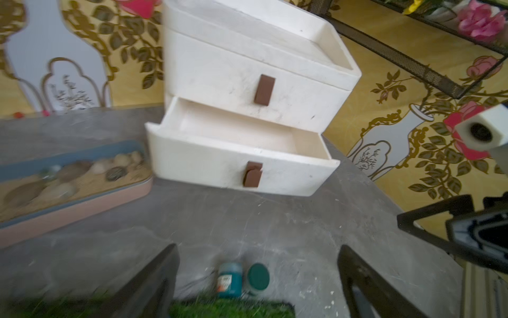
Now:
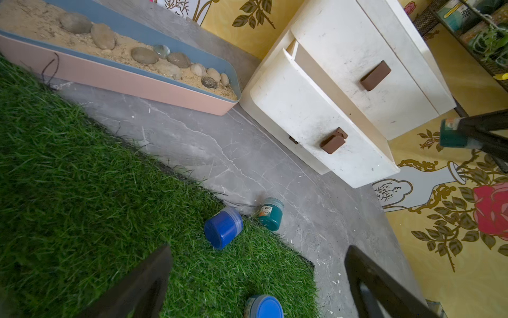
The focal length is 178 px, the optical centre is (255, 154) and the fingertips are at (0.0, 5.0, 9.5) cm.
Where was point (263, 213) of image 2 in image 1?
[221, 287]
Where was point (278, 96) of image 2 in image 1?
[174, 164]
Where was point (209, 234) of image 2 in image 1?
out of view
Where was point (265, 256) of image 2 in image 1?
out of view
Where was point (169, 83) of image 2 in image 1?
[55, 210]
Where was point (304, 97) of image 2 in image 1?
[195, 154]
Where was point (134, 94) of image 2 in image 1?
[28, 237]
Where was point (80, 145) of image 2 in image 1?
out of view
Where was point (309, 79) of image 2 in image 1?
[188, 138]
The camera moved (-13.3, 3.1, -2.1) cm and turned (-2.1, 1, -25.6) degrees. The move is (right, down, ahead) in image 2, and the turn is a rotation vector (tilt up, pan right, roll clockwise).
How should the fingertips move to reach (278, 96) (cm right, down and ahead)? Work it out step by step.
In image 1: (174, 164)
Lens distortion: small
Corrected for the turn = (174, 164) rotated by (2.1, -1, 25.6) degrees = (175, 121)
Parallax in x = 175 - 278 = -103 px
Pixels from centre = 175 - 255 = -80 px
Depth = (focal length * move right - pixels from centre * move ahead) / parallax = (178 * (-13.3) - (-80) * (-2.1)) / (-103) = (-2367.4 - 168) / (-103) = -2535.4 / (-103) = 24.6 cm
Right of the camera: about 3.2 cm
Down from the camera: about -7.5 cm
Offset = (right, down, depth) - fingertips = (3.2, -7.5, 24.6) - (0.0, 5.0, 9.5) = (3.2, -12.5, 15.1) cm
Between the fingers? no
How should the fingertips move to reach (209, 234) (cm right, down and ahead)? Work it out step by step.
In image 1: out of view, so can't triangulate
Estimated depth: about 19.7 cm
Right of the camera: about -5.0 cm
Down from the camera: about 8.4 cm
Offset = (right, down, depth) - fingertips = (-5.0, 8.4, 19.7) - (0.0, 5.0, 9.5) = (-5.0, 3.4, 10.2) cm
Between the fingers? no
